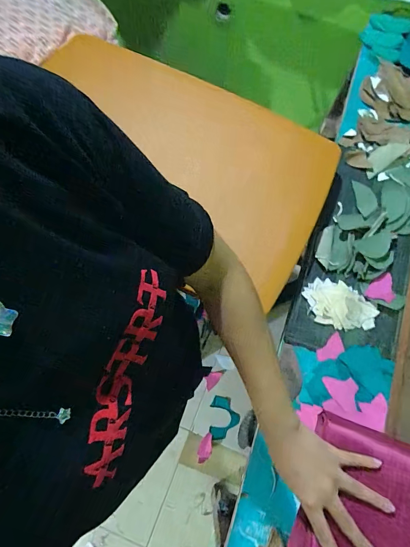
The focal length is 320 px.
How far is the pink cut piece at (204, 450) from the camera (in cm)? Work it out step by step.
Endpoints: (207, 432), (202, 463)
True size ≈ 12.1 cm
Size in pixels = √((207 - 202)² + (463 - 432)²) = 31 px
Distance = focal length · true size / size in pixels = 320 · 12.1 / 31 = 124.9 cm
